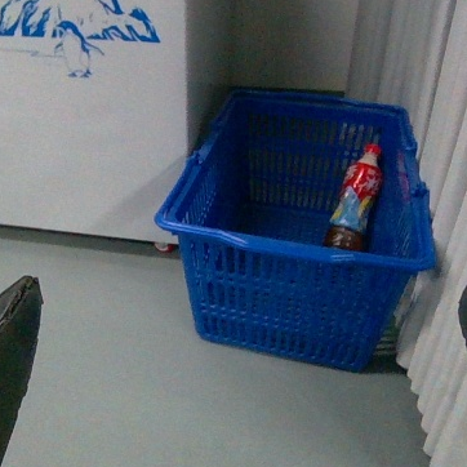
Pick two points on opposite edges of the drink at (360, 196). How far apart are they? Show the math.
Physical size ≈ 5.4 cm
Edges: (341, 191), (374, 201)
Apparent size = √((374 - 341)² + (201 - 191)²) = 34 px
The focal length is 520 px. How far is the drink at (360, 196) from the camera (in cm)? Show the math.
Distance = focal length · physical size / apparent size = 520 · 5.4 / 34 = 82.6 cm
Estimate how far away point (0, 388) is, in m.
0.084
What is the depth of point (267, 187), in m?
0.985
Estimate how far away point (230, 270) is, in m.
0.682
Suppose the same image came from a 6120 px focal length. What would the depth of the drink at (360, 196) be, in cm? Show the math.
Distance = focal length · physical size / apparent size = 6120 · 5.4 / 34 = 972.0 cm
